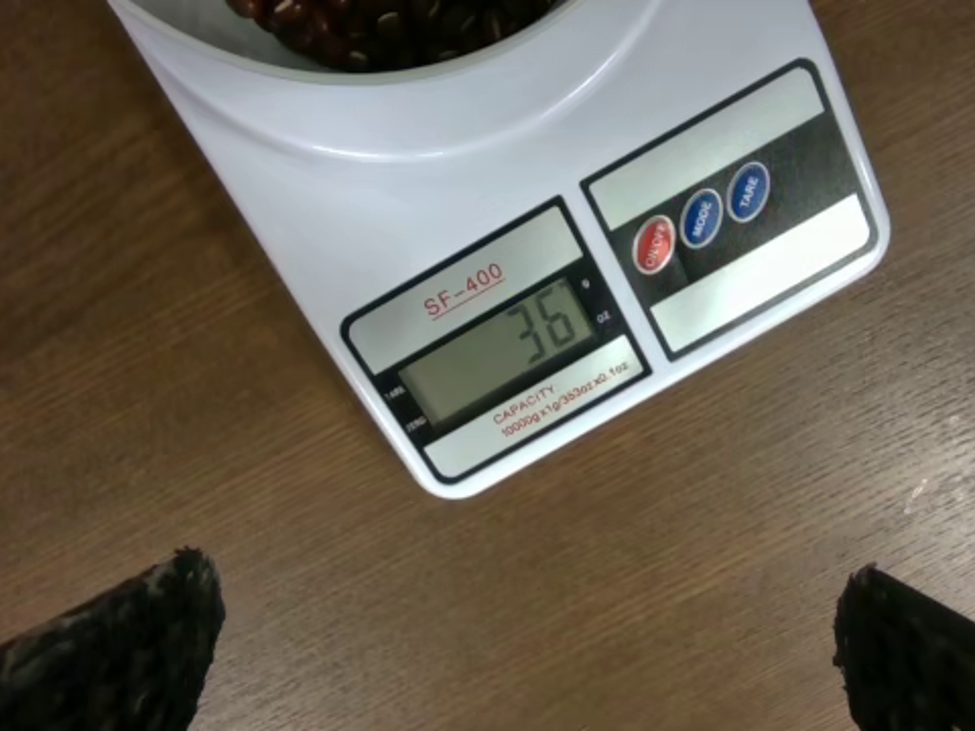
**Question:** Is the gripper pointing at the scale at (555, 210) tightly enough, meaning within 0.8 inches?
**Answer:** no

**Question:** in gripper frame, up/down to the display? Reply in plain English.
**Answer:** You need 0.1 inches up.

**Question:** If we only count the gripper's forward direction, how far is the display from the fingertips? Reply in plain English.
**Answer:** 3.8 inches ahead.

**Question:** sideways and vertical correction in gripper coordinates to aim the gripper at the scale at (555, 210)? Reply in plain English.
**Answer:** Move 0.2 inches right and 1.3 inches up.

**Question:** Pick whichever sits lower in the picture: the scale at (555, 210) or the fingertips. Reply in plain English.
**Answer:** In the picture, the fingertips appear lower than the scale at (555, 210).

